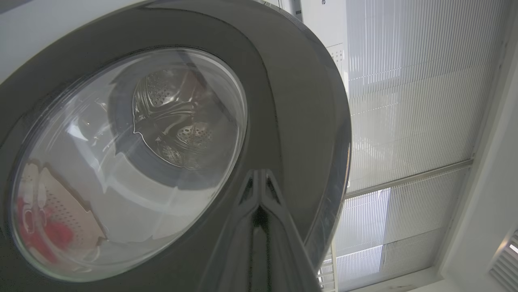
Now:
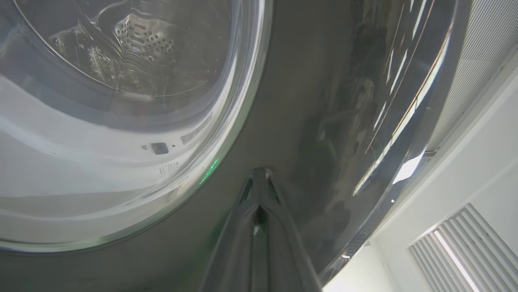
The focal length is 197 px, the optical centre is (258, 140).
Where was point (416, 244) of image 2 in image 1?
[494, 265]
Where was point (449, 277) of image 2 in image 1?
out of view
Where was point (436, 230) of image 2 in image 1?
[508, 243]
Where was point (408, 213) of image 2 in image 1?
[472, 231]
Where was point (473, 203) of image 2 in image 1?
out of view
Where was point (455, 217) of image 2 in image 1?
out of view
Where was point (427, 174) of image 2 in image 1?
[474, 184]
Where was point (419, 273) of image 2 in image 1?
out of view
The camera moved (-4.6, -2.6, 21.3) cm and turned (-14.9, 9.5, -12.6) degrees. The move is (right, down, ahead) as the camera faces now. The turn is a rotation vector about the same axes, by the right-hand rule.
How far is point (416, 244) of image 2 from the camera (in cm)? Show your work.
Match in image 1: (494, 265)
Lens distortion: too large to triangulate
Estimated depth ≈ 179.6 cm
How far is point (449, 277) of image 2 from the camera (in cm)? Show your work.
Match in image 1: out of view, so can't triangulate
Estimated depth ≈ 148.5 cm
